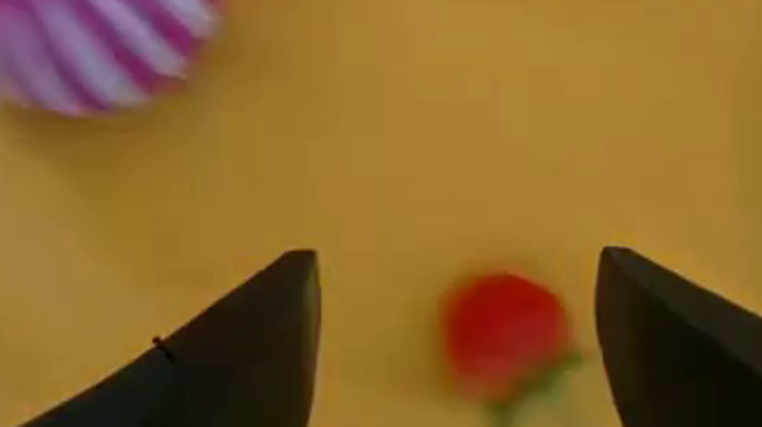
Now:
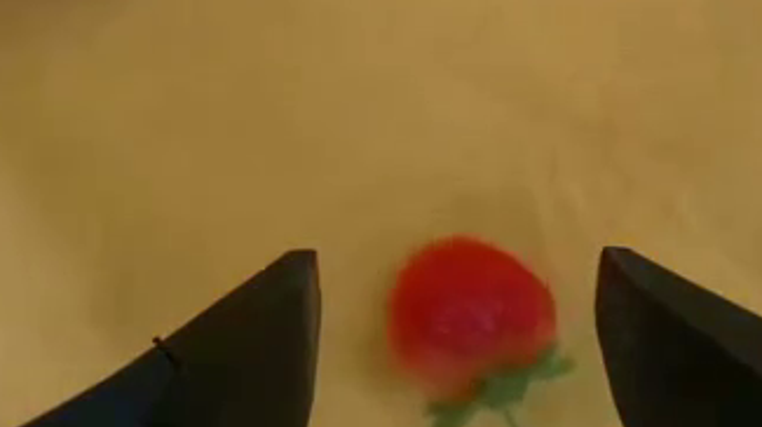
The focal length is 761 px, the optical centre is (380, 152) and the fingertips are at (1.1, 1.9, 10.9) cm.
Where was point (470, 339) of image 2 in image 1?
[509, 347]
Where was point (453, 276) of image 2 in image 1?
[489, 300]
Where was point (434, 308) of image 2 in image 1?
[479, 325]
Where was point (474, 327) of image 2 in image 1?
[511, 337]
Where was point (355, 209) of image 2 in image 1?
[404, 257]
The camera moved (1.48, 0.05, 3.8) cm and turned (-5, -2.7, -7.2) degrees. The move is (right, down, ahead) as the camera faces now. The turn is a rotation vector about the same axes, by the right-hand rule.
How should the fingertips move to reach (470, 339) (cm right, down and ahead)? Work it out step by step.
Same point in image 1: (509, 347)
Lens distortion: small
Corrected for the turn = (509, 347) rotated by (5, 2.7, 7.2) degrees = (522, 296)
Disparity in x = 522 − 470 = 52 px
Pixels from centre = 522 − 380 = 142 px
Depth = (focal length × move right − pixels from centre × move ahead) ÷ disparity = (761 × 1.48 − 142 × 3.8) ÷ 52 = (1126.28 − 539.6) ÷ 52 = 586.68 ÷ 52 = 11.3 cm
Right of the camera = (x − centre x) × depth ÷ focal length = (470 − 380) × 11.3 ÷ 761 = 1.3 cm
Down from the camera = (y − centre y) × depth ÷ focal length = (339 − 152) × 11.3 ÷ 761 = 2.8 cm
Offset = (right, down, depth) − fingertips = (1.3, 2.8, 11.3) − (1.1, 1.9, 10.9) = (0.2, 0.9, 0.4) cm
Would the fingertips close on that exact spot? maybe
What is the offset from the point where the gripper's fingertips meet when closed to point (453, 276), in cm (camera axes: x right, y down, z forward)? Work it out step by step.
Same point in image 1: (489, 300)
Lens distortion: small
Corrected for the turn = (489, 300) rotated by (5, 2.7, 7.2) degrees = (509, 248)
Disparity in x = 509 − 453 = 56 px
Pixels from centre = 509 − 380 = 129 px
Depth = (focal length × move right − pixels from centre × move ahead) ÷ disparity = (761 × 1.48 − 129 × 3.8) ÷ 56 = (1126.28 − 490.2) ÷ 56 = 636.08 ÷ 56 = 11.4 cm
Right of the camera = (x − centre x) × depth ÷ focal length = (453 − 380) × 11.4 ÷ 761 = 1.1 cm
Down from the camera = (y − centre y) × depth ÷ focal length = (276 − 152) × 11.4 ÷ 761 = 1.9 cm
Offset = (right, down, depth) − fingertips = (1.1, 1.9, 11.4) − (1.1, 1.9, 10.9) = (0.0, 0.0, 0.5) cm
Would the fingertips close on that exact spot? yes
